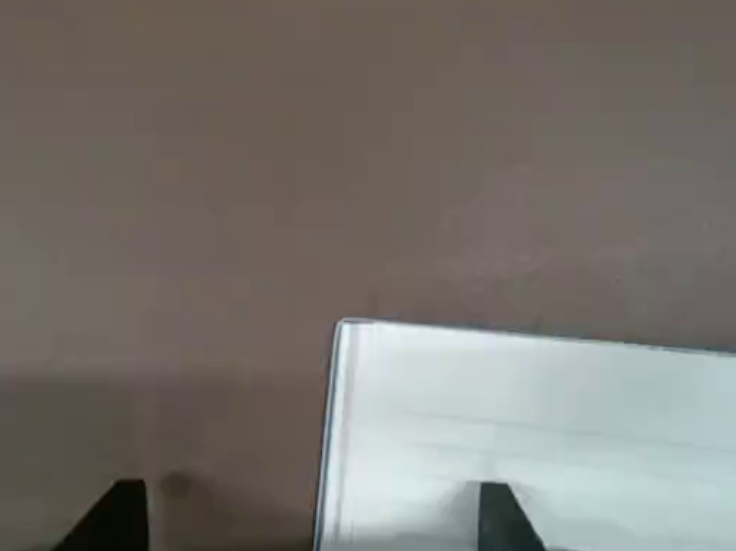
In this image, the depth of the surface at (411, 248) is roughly 6.5in.
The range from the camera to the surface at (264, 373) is 6.3in.
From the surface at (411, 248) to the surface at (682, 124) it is 3.5in.
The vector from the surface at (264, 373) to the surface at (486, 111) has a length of 3.9in.
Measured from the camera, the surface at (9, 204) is 6.4in away.
